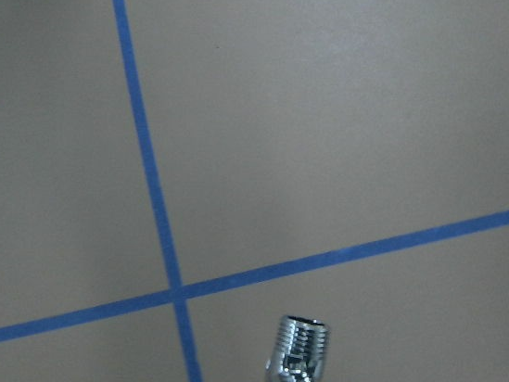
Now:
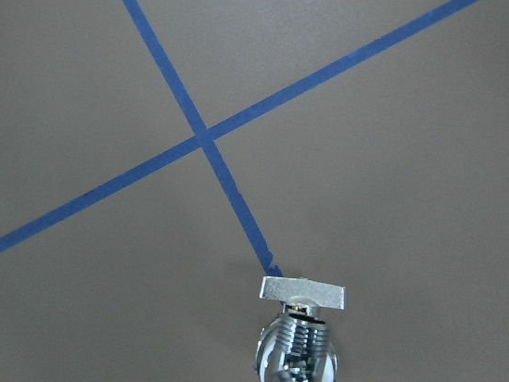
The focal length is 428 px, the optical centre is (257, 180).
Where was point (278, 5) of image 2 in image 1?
[305, 73]
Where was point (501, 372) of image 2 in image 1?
out of view
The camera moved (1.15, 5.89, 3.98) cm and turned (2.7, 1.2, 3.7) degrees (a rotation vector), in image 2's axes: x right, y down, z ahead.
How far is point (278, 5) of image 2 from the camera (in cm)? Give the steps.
In image 1: (305, 73)
Lens distortion: small
Corrected for the turn = (305, 73) rotated by (-2.7, -1.2, -3.7) degrees = (289, 92)
Parallax in y = 92 − 5 = 87 px
Pixels from centre = 92 − 180 = -88 px
Depth = (focal length × move down − pixels from centre × move ahead) / parallax = (428 × 5.89 − (-88) × 3.98) / 87 = (2520.92 − (-350.24)) / 87 = 2871.16 / 87 = 33.0 cm
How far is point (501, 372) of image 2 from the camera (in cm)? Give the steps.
In image 1: out of view, so can't triangulate
Estimated depth ≈ 27.3 cm
